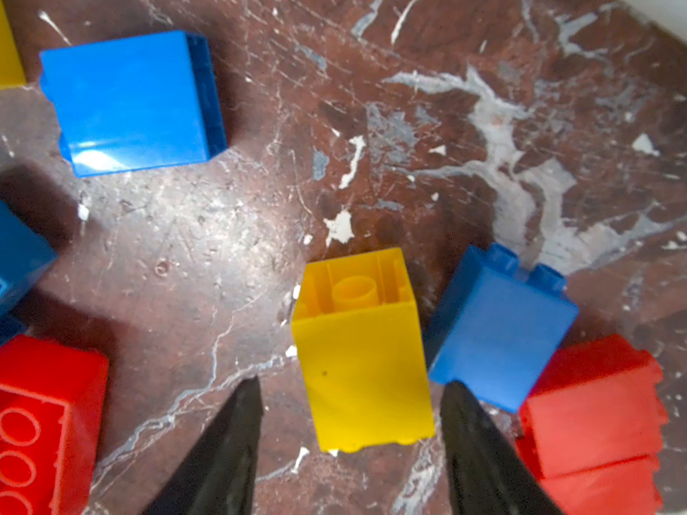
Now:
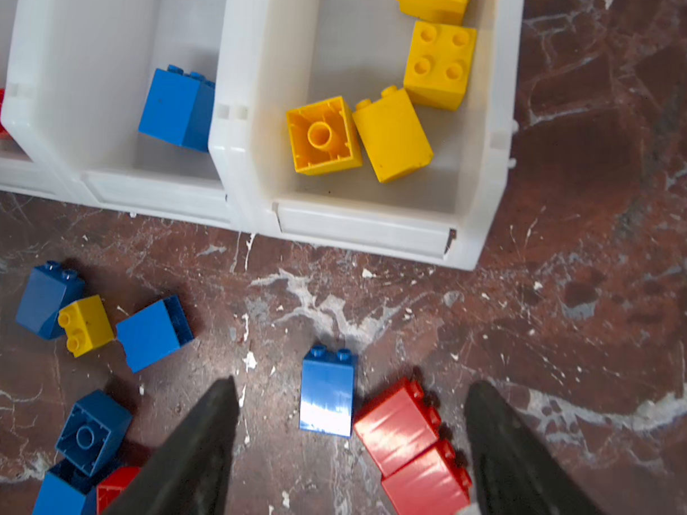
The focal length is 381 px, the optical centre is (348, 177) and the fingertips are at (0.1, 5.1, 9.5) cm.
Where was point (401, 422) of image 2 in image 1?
[613, 415]
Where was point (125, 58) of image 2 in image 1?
out of view
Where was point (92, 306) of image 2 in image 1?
out of view
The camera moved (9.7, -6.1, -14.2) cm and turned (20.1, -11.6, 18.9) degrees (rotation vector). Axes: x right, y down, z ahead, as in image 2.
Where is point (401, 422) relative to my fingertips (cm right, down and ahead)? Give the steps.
In image 1: (613, 415)
Lens distortion: small
Without the rotation = (613, 415) rotated by (-20.1, 11.6, -18.9) degrees = (1033, 570)
Disparity in x = 1033 - 401 = 632 px
Pixels from centre = 1033 - 348 = 685 px
Depth = (focal length * move right - pixels from centre * move ahead) / disparity = (381 * 9.7 - 685 * (-14.2)) / 632 = (3695.7 - (-9727)) / 632 = 13422.7 / 632 = 21.2 cm
Right of the camera: about 2.9 cm
Down from the camera: about 12.7 cm
Offset = (right, down, depth) - fingertips = (2.9, 12.7, 21.2) - (0.1, 5.1, 9.5) = (2.8, 7.6, 11.7) cm
If I closed now, would that point be between the fingertips? no
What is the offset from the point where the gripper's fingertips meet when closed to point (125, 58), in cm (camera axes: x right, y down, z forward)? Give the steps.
In image 1: out of view, so can't triangulate
Depth: about 25.0 cm
Right of the camera: about -14.7 cm
Down from the camera: about -7.3 cm
Offset = (right, down, depth) - fingertips = (-14.7, -7.3, 25.0) - (0.1, 5.1, 9.5) = (-14.8, -12.4, 15.5) cm
If I closed now, would that point be between the fingertips? no
